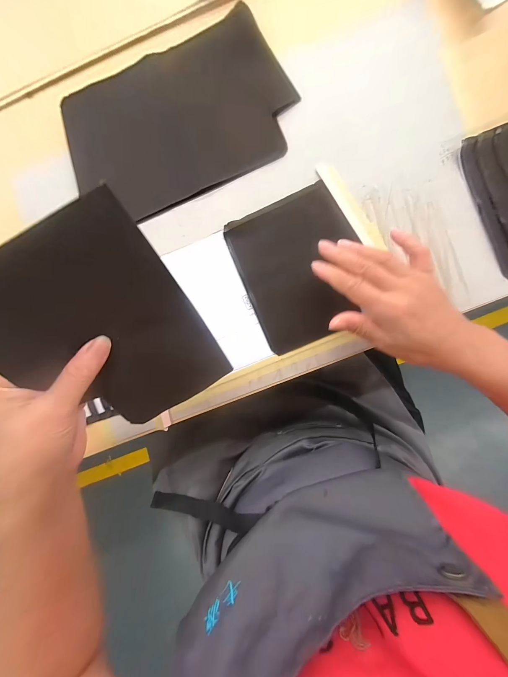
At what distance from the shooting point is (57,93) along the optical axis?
0.32 m

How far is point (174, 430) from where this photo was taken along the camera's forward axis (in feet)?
1.41

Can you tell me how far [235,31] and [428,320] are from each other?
0.39 metres

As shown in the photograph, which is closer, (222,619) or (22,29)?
(222,619)

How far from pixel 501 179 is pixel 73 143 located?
19.91 inches

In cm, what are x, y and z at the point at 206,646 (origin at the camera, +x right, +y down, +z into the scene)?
(-3.5, 22.3, 19.0)

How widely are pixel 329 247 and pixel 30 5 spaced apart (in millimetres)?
494

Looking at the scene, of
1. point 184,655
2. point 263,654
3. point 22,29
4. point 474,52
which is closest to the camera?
point 263,654

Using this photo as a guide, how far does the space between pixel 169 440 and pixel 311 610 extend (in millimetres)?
308

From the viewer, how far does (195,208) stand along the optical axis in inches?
12.67

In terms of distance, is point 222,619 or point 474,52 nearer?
point 222,619

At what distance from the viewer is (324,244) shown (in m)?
0.27

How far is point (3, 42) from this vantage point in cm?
35.3

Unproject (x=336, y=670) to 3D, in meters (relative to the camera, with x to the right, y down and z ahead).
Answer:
(0.049, 0.195, 0.154)

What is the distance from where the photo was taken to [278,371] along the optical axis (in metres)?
0.32

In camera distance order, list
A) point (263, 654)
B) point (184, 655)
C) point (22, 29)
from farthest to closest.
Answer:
point (22, 29)
point (184, 655)
point (263, 654)

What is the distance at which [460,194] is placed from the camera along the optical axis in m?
0.30

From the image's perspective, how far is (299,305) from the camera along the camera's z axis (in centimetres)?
31.7

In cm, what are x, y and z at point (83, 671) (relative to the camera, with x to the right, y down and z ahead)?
(-15.2, 29.8, 23.4)

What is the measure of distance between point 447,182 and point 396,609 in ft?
1.32

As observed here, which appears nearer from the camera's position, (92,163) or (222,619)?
(222,619)

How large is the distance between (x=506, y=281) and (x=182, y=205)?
1.293ft

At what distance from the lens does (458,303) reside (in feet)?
1.01
